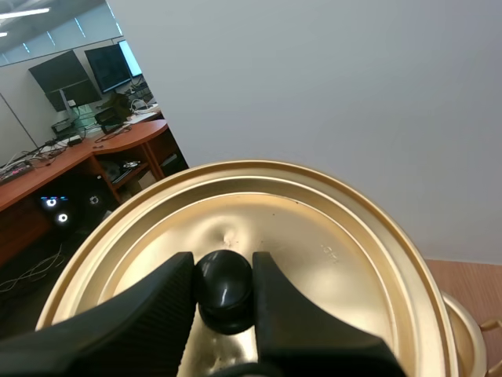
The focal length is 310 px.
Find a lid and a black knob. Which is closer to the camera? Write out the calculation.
Lid: pixel (329, 236), depth ≈ 15.3 cm
Black knob: pixel (223, 293), depth ≈ 10.5 cm
Compare the depths: 10.5 < 15.3
Answer: black knob
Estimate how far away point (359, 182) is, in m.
0.473
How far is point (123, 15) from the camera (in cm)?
44.3
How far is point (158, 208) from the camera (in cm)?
17.1
